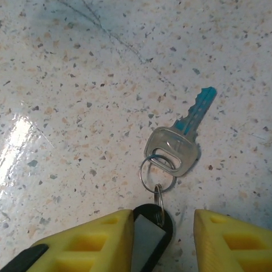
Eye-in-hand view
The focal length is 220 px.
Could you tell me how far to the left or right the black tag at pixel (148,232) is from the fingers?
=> Just about 0.7 cm to the left.
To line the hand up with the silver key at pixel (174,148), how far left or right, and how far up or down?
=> Needs 0.5 cm to the right and 1.8 cm up to point at the silver key at pixel (174,148).
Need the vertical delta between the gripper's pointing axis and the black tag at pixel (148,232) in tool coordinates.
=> I'd say 1.1 cm down.
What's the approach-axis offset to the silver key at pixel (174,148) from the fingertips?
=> Looks like 3.0 cm.
